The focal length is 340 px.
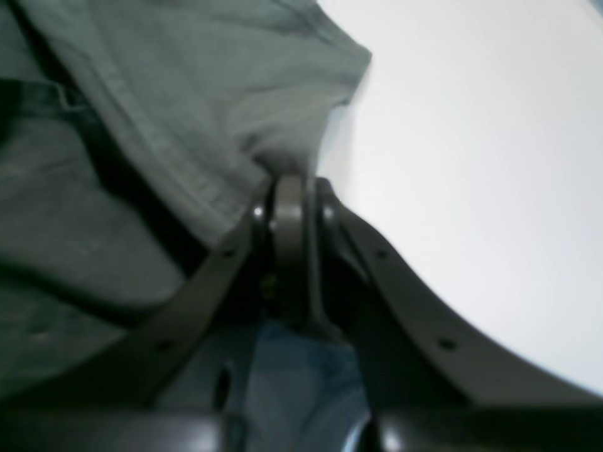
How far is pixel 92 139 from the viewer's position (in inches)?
5.98

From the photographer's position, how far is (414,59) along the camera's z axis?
258 millimetres

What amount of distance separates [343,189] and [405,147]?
63 millimetres

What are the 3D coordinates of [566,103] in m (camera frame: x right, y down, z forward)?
(0.255, -0.117, 0.328)

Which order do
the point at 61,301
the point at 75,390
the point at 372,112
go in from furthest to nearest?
1. the point at 372,112
2. the point at 61,301
3. the point at 75,390

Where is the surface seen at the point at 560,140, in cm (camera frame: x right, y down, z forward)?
(23.7, -7.9, 31.4)

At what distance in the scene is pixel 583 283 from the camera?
11.30 inches

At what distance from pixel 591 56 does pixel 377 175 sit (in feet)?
1.086

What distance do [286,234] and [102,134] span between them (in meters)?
0.111

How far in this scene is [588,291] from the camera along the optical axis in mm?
288

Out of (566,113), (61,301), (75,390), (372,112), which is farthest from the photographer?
(566,113)

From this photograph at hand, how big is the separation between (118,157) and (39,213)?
38 mm

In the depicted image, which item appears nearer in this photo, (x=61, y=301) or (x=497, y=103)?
(x=61, y=301)

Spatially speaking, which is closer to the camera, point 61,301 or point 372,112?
point 61,301

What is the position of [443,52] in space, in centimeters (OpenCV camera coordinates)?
(11.3, -13.8, 27.3)

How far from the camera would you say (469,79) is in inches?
11.00

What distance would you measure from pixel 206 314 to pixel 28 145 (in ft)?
0.435

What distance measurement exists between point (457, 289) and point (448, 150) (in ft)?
0.330

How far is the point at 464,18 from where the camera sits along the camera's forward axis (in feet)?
0.959

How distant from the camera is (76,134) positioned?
5.91 inches

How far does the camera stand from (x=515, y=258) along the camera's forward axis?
0.262 meters

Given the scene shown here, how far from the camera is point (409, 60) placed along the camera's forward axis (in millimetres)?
256
